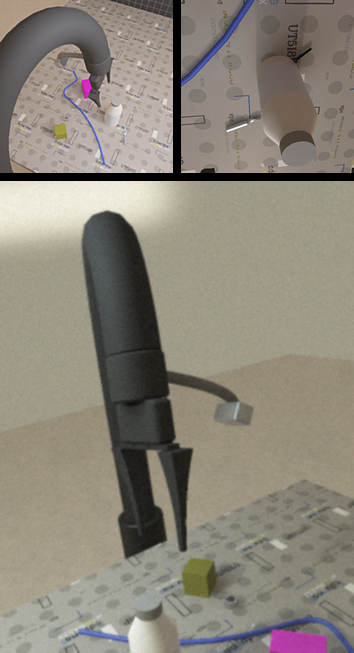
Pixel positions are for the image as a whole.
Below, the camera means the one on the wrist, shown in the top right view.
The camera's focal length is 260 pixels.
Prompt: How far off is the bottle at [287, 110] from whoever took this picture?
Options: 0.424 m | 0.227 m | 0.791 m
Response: 0.227 m

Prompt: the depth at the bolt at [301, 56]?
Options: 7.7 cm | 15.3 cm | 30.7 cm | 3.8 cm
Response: 30.7 cm

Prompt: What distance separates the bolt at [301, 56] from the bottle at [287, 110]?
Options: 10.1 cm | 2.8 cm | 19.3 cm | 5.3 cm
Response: 10.1 cm

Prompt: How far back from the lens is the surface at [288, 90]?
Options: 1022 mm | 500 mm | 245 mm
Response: 245 mm

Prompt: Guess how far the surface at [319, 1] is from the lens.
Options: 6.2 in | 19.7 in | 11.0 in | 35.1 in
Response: 11.0 in

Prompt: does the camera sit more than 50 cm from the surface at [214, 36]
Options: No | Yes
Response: No

